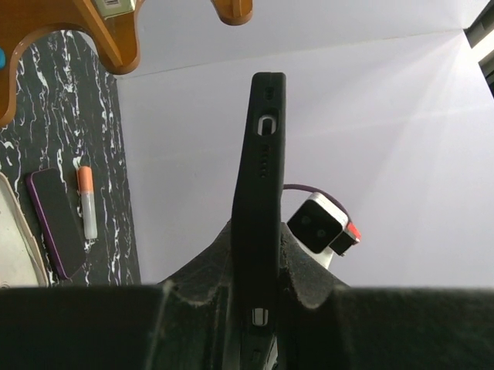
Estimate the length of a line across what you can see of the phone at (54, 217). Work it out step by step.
Real size ≈ 14.3 cm
Opposite edges: (39, 171), (74, 272)
Apparent size = √((74 - 39)² + (272 - 171)²) = 107 px
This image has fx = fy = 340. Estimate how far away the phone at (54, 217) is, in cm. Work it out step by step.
Distance from the camera = focal length · real size / apparent size = 340 · 14.3 / 107 = 45.4 cm
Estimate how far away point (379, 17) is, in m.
0.83
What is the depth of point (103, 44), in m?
0.32
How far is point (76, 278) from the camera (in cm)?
47.7
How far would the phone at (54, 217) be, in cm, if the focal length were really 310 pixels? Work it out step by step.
Distance from the camera = focal length · real size / apparent size = 310 · 14.3 / 107 = 41.4 cm
